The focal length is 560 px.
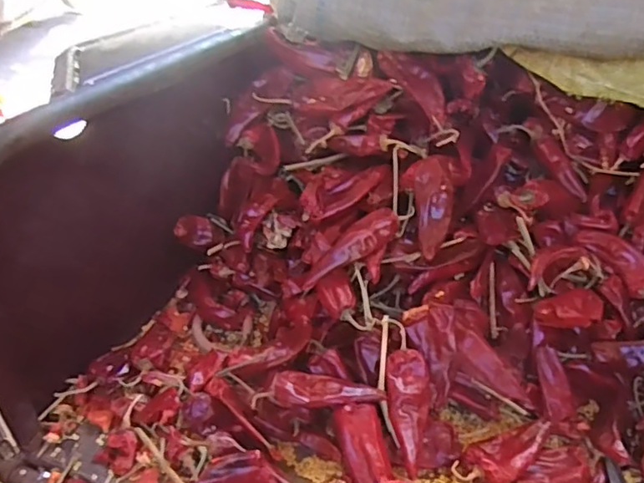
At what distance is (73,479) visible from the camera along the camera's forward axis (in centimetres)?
40.2

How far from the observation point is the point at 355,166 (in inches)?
21.55

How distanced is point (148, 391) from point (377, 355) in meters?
0.189

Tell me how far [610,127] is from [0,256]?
477mm

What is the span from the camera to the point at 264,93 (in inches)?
21.87

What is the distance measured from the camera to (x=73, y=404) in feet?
1.467

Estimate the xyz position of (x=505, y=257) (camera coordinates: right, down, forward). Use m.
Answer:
(0.166, 0.015, 0.491)

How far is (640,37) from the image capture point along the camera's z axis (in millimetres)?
411

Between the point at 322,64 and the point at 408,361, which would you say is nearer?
the point at 408,361

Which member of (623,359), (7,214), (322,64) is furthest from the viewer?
(322,64)

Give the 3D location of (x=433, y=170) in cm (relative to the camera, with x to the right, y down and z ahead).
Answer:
(9.2, -5.7, 46.0)

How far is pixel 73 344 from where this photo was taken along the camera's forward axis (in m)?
0.526

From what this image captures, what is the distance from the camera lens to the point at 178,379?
45.6 centimetres

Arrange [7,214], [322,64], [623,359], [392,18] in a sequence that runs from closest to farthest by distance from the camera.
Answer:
[7,214] < [623,359] < [392,18] < [322,64]

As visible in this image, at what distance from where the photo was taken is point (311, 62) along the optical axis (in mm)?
536

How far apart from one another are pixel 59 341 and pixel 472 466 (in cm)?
36.8

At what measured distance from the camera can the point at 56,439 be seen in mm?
424

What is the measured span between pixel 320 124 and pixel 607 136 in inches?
10.29

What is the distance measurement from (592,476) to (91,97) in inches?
17.48

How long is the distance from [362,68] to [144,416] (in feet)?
1.133

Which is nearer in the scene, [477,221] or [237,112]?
[477,221]

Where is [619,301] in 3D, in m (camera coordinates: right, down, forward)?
(0.243, 0.049, 0.434)

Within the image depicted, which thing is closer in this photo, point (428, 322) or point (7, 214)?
point (7, 214)
